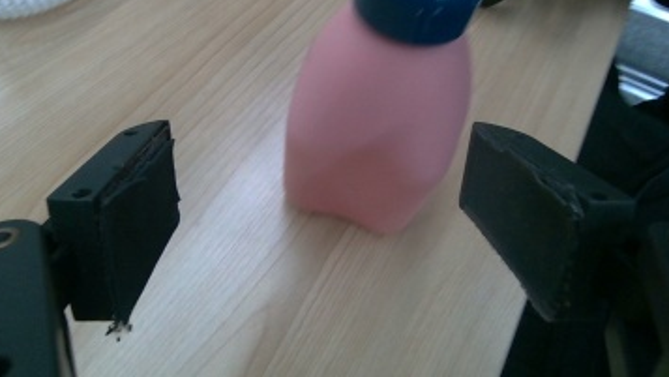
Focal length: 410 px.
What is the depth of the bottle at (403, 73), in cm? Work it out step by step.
Actual size ≈ 5.7 cm
Opposite edges: (312, 45), (469, 94)
Size in pixels = √((469 - 312)² + (94 - 45)²) = 164 px
Depth = focal length · actual size / size in pixels = 410 · 5.7 / 164 = 14.2 cm
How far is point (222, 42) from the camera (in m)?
0.27
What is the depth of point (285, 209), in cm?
21.3
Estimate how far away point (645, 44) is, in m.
1.15
